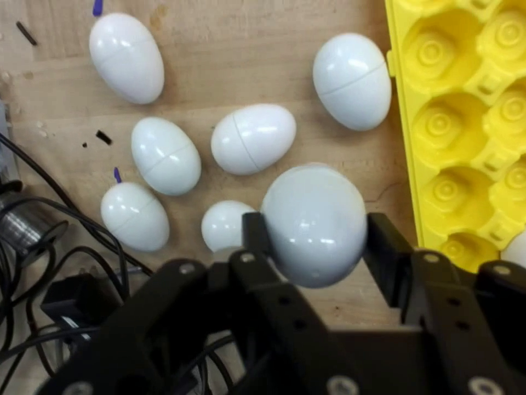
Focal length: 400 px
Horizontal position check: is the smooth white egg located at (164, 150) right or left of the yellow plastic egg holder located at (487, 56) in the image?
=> left
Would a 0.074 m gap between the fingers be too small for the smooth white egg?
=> no
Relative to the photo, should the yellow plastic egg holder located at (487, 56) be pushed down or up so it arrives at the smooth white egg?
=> down
